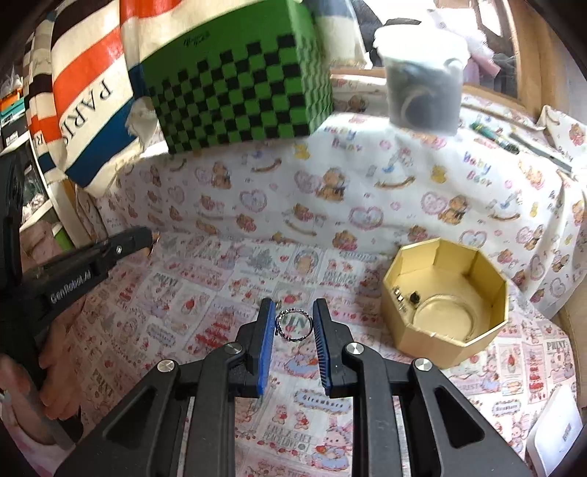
Guess how far the spot at (330, 364) is from the lens. (Unit: cm)

7.4 cm

How big is the depth gap between the spot at (325, 119) and the spot at (317, 73)? (Unit: cm)

4.7 cm

From this vantage point, how far off is the spot at (406, 149)? (Unit: cm)

16.7 cm

Depth of the spot at (194, 252) from the viewer? (Unit: cm)

29.8 cm

closest to cam between the spot at (145, 198) and the spot at (150, 151)?

the spot at (150, 151)

I want to know how far the spot at (150, 151) is from the spot at (325, 119). (Unit: cm)

27.1 cm

